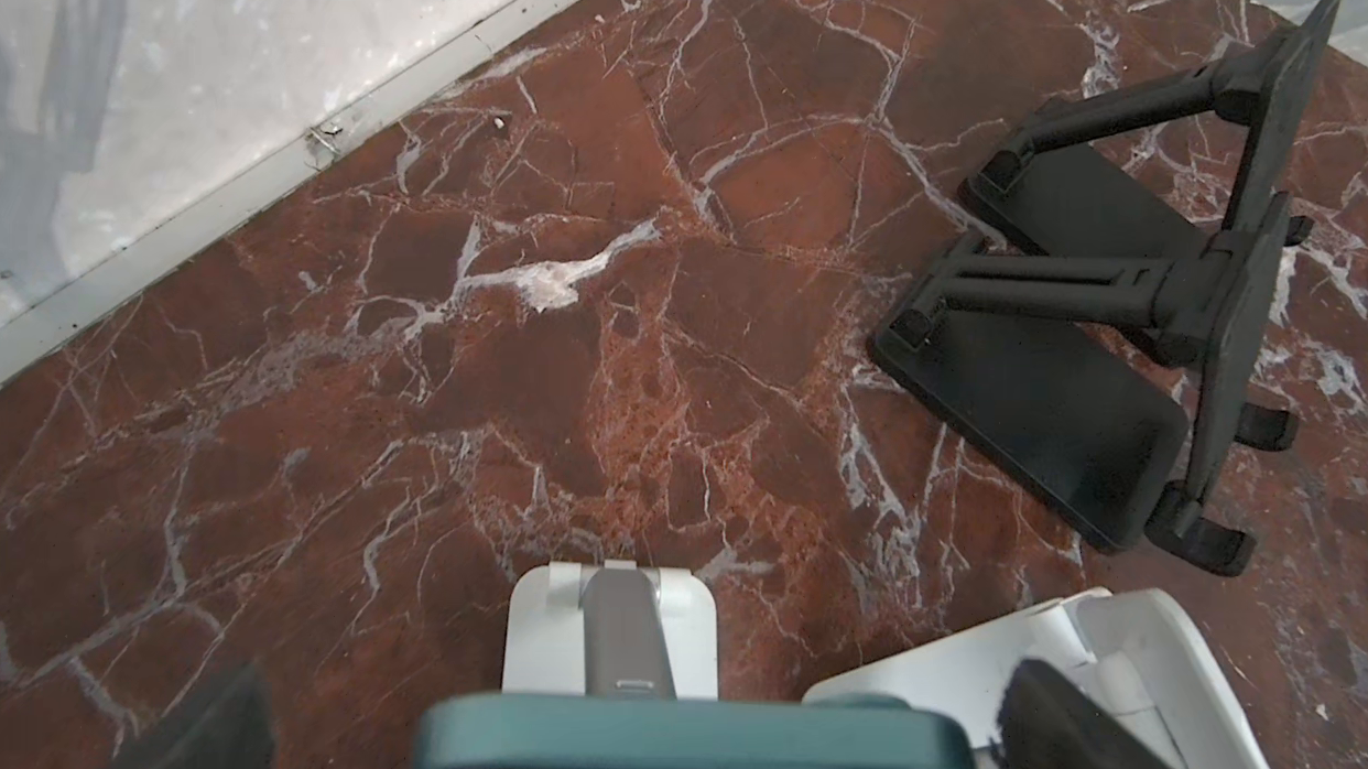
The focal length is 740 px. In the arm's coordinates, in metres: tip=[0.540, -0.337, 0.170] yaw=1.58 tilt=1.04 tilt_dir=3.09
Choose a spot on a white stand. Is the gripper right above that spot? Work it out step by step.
White stand: pixel (1122, 646)
Where the gripper would land: (638, 700)
Gap right in the picture ~ 0.118 m
Gap up in the picture ~ 0.016 m
Picture right, in the arm's axes = (cos(yaw), sin(yaw)) = (cos(1.58), sin(1.58)) = (-0.009, 1.000)
Picture up, in the arm's axes = (-sin(yaw), cos(yaw)) = (-1.000, -0.009)
Move = gap right * picture right + gap up * picture up = 0.118 * (-0.009, 1.000) + 0.016 * (-1.000, -0.009) = (-0.017, 0.118) m
Target = tip + move = (0.540, -0.337) + (-0.017, 0.118) = (0.523, -0.219) m
Distance to move = sqrt((-0.017)**2 + 0.118**2) = 0.119 m
Lined up (within 0.02 m)? 0.119 >= 0.02, so no
